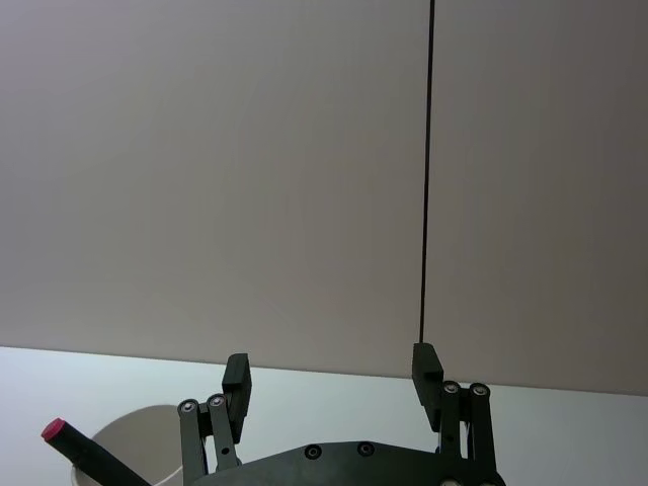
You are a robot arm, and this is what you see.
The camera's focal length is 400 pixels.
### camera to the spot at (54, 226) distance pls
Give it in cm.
54.7 cm

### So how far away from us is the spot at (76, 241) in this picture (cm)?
55.1 cm

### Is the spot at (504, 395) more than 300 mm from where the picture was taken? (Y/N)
Y

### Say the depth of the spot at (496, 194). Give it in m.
0.409 m

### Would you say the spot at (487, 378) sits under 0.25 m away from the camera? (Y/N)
N

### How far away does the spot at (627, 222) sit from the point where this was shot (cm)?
39.1 cm

